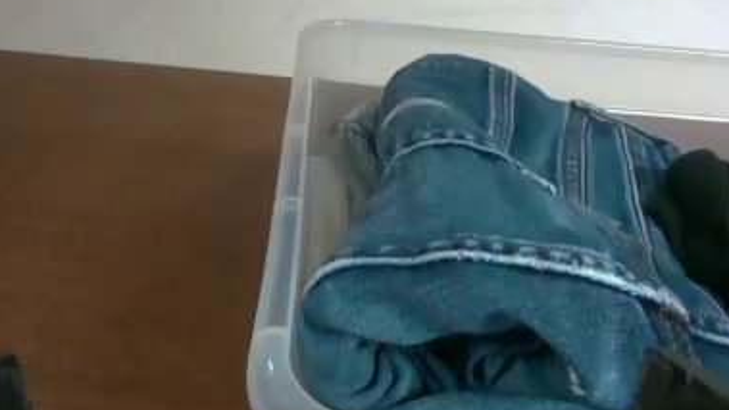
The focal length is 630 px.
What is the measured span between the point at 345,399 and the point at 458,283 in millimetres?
49

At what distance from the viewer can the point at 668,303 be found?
0.184m

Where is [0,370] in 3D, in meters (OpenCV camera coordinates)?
(-0.052, 0.023, 0.087)

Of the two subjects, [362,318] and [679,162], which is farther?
[679,162]

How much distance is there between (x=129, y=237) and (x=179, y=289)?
60 millimetres

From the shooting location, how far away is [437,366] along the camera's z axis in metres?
0.194

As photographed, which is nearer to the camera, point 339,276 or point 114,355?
point 339,276

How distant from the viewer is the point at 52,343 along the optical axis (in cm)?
31.5

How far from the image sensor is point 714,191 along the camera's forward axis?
0.290 meters

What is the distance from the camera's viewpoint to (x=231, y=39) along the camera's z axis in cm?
60.8

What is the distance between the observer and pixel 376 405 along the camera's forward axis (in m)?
0.189

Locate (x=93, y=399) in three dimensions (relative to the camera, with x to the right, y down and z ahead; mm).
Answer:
(-127, 91, 292)

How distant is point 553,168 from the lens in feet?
0.969

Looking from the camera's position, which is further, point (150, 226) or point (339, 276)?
point (150, 226)

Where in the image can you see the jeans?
(491, 258)

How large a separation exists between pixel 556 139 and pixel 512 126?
0.025 metres

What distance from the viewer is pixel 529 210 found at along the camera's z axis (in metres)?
0.193

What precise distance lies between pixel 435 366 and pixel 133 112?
420 millimetres
